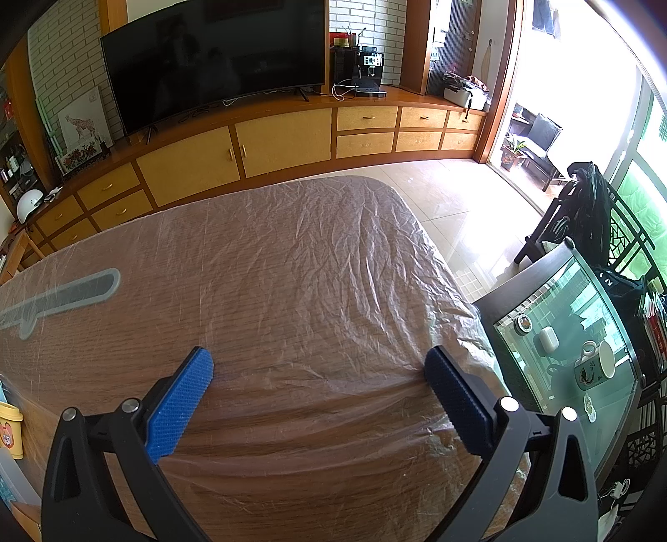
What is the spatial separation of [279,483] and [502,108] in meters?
2.469

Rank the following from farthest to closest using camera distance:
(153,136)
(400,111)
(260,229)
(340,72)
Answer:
(400,111)
(340,72)
(153,136)
(260,229)

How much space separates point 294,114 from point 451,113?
3.889ft

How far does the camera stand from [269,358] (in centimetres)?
11.5

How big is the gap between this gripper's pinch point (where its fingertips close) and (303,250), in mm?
61

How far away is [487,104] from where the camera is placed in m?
1.367

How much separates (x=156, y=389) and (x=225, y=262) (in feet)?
0.299

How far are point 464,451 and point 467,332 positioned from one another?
2.47 inches

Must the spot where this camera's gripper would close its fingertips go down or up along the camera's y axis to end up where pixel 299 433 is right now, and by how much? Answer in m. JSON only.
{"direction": "down", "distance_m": 0.028}

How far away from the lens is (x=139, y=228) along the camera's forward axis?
0.556 feet

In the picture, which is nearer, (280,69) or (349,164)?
(280,69)

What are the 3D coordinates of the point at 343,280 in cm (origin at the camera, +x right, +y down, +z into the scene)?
(1.2, 0.0, 14.0)

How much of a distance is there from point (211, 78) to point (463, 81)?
168.3 cm

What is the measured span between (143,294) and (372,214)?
0.534 ft

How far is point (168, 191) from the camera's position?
4.039 ft

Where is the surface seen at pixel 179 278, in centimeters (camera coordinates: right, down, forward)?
(-8.8, -0.2, 14.1)

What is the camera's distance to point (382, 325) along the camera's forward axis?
12.4 centimetres

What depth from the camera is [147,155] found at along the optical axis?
101.0 cm

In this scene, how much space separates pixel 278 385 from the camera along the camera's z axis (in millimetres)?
108

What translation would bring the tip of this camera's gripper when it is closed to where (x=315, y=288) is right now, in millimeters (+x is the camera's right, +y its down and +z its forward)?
(-4, -32, 8)

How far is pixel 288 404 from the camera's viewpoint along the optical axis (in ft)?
0.337

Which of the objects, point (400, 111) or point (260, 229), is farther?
point (400, 111)

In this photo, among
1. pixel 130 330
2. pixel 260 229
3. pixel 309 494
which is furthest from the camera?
pixel 260 229

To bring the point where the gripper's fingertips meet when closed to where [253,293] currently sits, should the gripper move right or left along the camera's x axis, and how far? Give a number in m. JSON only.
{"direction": "left", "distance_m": 0.038}

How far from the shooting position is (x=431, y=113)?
4.578 feet

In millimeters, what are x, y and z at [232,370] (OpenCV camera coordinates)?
(-42, 42, 111)

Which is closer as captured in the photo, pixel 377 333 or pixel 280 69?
pixel 377 333
